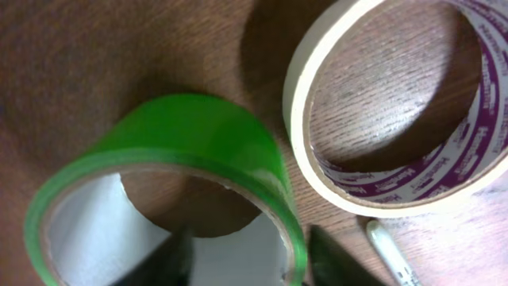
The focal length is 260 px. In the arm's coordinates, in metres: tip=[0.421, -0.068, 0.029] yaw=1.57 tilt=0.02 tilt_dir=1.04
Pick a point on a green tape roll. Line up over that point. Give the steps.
Green tape roll: at (187, 132)
Going straight down, the gripper lands at: (250, 180)
Gap right in the picture ≈ -0.018 m
Gap up in the picture ≈ 0.042 m
Picture right, in the arm's axes = (cos(yaw), sin(yaw)) = (cos(1.57), sin(1.57)) = (0.001, 1.000)
Picture up, in the arm's axes = (-sin(yaw), cos(yaw)) = (-1.000, 0.001)
Move = gap right × picture right + gap up × picture up = -0.018 × (0.001, 1.000) + 0.042 × (-1.000, 0.001) = (-0.042, -0.018) m
Goal = tip + move = (0.421, -0.068) + (-0.042, -0.018) = (0.379, -0.086) m
Distance to move = √((-0.042)² + (-0.018)²) = 0.046 m
Lined up before the move (within 0.02 m)? 0.046 ≥ 0.02, so no
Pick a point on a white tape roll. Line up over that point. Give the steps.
White tape roll: at (411, 190)
Going straight down, the gripper lands at: (250, 180)
Gap right in the picture ≈ 0.070 m
Gap up in the picture ≈ 0.006 m (measured parallel to the ground, though from here the point appears below the landing spot)
Picture right, in the arm's axes = (cos(yaw), sin(yaw)) = (cos(1.57), sin(1.57)) = (0.001, 1.000)
Picture up, in the arm's axes = (-sin(yaw), cos(yaw)) = (-1.000, 0.001)
Move = gap right × picture right + gap up × picture up = 0.070 × (0.001, 1.000) + 0.006 × (-1.000, 0.001) = (-0.006, 0.070) m
Goal = tip + move = (0.421, -0.068) + (-0.006, 0.070) = (0.415, 0.002) m
Distance to move = √((-0.006)² + 0.070²) = 0.070 m
Lined up before the move (within 0.02 m)? 0.070 ≥ 0.02, so no
